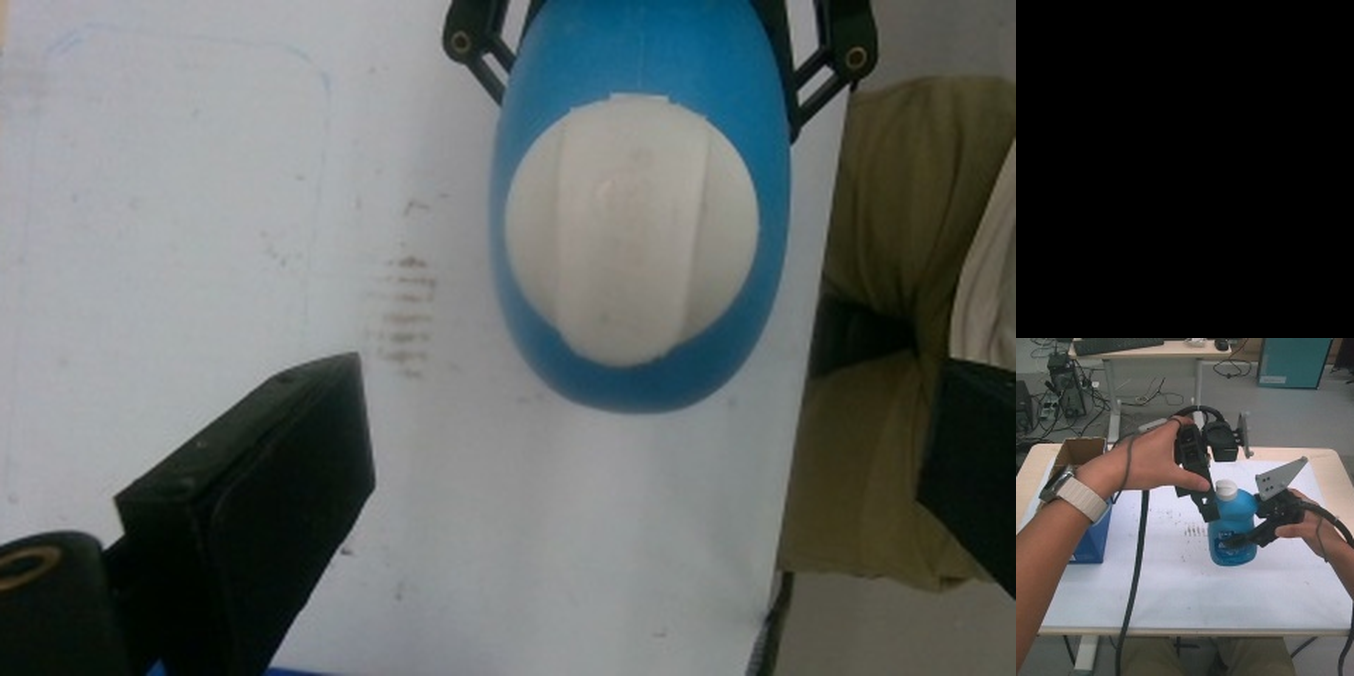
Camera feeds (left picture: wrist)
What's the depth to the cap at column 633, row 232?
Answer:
I'd say 7.4 cm.
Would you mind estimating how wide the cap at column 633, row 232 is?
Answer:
Approximately 3.2 cm.
